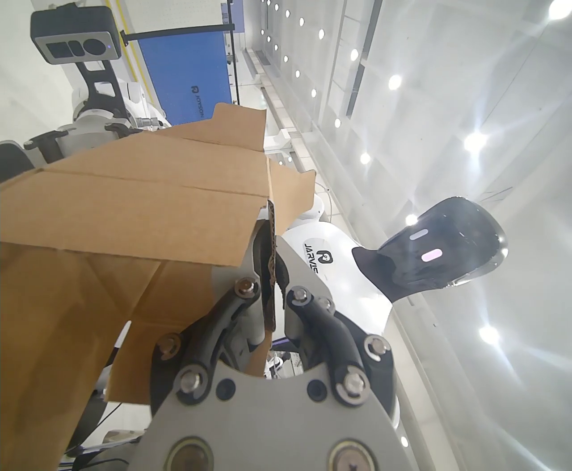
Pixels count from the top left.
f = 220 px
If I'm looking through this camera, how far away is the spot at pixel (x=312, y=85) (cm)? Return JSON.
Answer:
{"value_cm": 556.1}
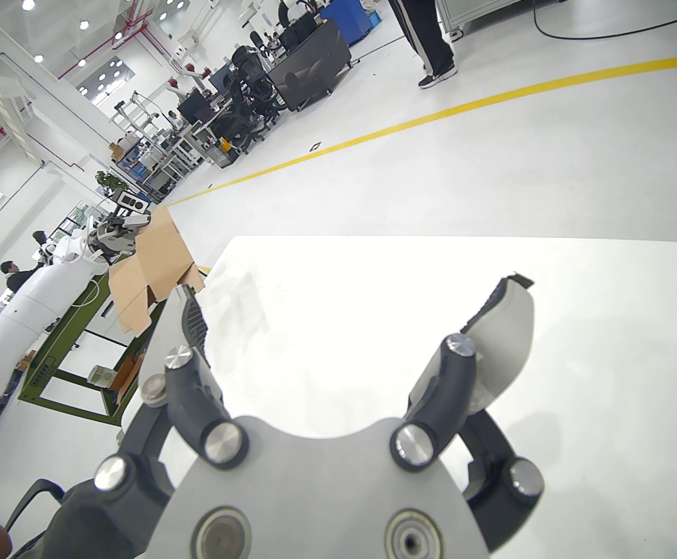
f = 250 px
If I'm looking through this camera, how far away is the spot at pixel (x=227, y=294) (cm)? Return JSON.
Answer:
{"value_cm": 62.1}
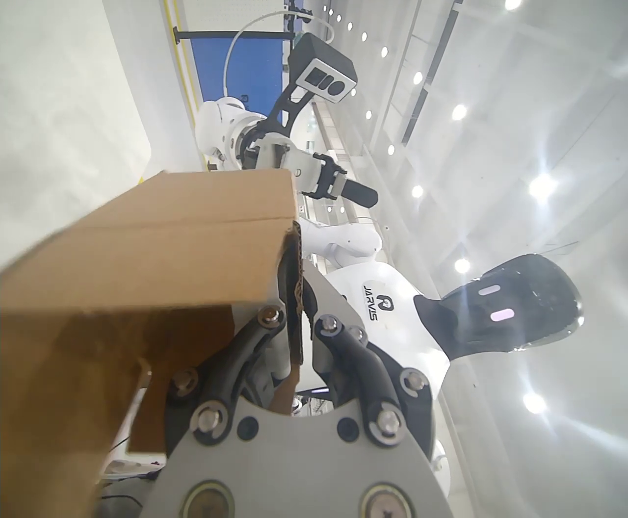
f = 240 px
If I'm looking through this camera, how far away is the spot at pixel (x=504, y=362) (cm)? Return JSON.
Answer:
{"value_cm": 322.2}
